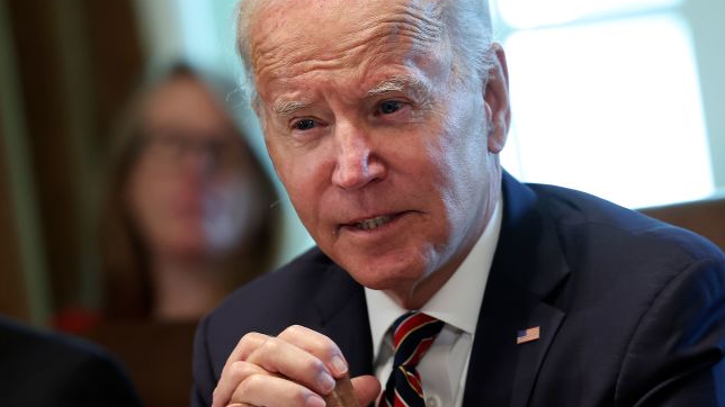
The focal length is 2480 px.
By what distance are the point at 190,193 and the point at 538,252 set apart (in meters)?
3.48

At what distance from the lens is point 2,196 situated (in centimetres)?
913

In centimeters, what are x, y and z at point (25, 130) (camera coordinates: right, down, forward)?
(-127, -27, 937)

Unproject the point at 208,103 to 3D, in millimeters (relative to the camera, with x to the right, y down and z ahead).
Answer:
(-468, -303, 7563)

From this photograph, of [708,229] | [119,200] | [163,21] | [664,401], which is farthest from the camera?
[163,21]

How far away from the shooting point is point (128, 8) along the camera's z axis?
930 centimetres

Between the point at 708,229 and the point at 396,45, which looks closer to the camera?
the point at 396,45

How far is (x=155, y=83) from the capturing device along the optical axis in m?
7.73

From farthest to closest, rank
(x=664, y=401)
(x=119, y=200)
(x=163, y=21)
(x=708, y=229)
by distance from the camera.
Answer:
(x=163, y=21)
(x=119, y=200)
(x=708, y=229)
(x=664, y=401)

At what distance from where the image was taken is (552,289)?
382 centimetres

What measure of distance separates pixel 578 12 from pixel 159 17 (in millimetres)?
1619

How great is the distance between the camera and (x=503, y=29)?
9140mm

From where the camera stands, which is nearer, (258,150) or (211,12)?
(258,150)

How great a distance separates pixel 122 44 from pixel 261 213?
77.6 inches

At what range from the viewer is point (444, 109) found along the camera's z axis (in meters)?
3.58

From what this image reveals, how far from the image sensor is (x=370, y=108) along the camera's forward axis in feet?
11.6

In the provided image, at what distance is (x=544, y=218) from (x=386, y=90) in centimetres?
70

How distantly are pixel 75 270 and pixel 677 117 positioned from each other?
2.51 m

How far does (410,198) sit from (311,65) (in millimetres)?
235

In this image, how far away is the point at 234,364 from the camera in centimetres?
353

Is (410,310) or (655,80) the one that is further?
(655,80)

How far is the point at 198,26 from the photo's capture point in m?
9.54

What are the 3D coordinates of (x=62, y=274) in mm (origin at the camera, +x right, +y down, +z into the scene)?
(-1169, 278, 9694)
